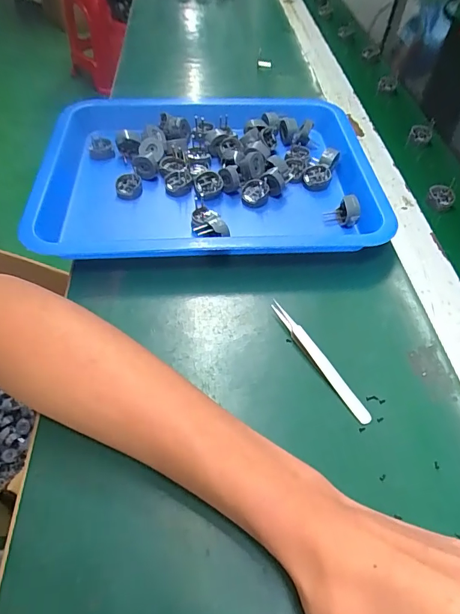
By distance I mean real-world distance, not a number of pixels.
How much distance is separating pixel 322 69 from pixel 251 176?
0.35 metres

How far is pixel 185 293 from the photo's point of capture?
0.36 meters

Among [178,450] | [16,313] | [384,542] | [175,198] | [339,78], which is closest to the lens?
[384,542]

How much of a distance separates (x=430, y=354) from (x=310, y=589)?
0.622ft

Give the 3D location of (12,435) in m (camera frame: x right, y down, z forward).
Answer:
(-0.420, 0.249, 0.797)

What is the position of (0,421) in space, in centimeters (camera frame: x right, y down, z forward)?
(-44.5, 22.2, 79.9)

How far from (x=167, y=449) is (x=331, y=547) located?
93mm

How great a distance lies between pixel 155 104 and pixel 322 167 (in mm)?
214

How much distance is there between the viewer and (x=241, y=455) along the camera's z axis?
0.728 feet

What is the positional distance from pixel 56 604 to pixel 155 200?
0.34 metres

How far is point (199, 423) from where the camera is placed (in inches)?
9.10

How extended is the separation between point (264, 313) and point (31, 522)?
213mm

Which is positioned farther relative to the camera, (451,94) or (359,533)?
(451,94)

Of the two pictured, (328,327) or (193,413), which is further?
(328,327)

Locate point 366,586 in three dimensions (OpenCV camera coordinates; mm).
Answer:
(59, 122, 179)

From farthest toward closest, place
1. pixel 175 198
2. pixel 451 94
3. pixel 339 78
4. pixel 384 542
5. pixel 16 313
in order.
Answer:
pixel 451 94, pixel 339 78, pixel 175 198, pixel 16 313, pixel 384 542

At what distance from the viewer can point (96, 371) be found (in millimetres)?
240

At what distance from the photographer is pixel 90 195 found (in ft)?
1.43

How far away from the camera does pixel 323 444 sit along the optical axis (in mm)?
269

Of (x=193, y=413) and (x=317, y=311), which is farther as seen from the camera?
(x=317, y=311)

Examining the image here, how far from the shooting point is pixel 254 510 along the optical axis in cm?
20.7

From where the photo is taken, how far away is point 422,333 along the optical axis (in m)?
0.32

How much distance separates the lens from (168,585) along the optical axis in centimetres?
22.0
